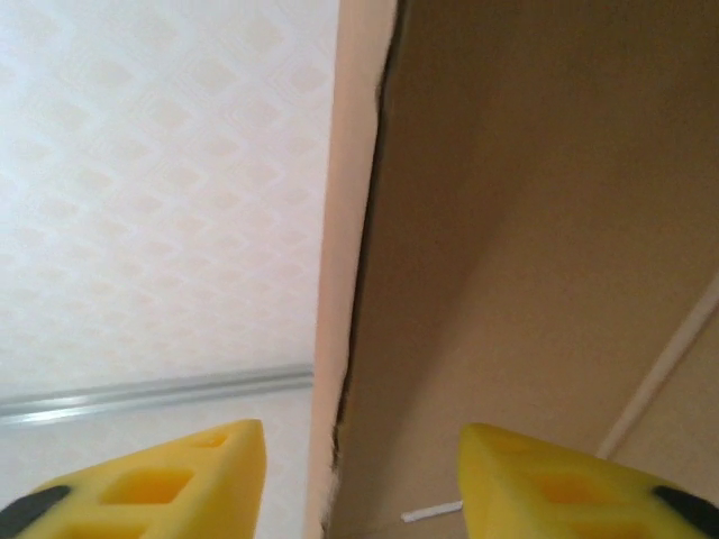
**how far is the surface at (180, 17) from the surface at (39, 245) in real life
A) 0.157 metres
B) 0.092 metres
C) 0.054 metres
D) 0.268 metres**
D) 0.268 metres

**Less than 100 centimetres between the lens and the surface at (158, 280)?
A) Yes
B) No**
A) Yes

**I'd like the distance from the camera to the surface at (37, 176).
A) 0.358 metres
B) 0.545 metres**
A) 0.358 metres

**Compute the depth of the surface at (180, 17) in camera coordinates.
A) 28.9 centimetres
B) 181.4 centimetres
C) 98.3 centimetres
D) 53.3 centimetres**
A) 28.9 centimetres

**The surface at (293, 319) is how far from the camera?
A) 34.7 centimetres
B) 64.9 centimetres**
B) 64.9 centimetres

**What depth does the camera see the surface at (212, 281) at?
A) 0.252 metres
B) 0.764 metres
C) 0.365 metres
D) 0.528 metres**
D) 0.528 metres

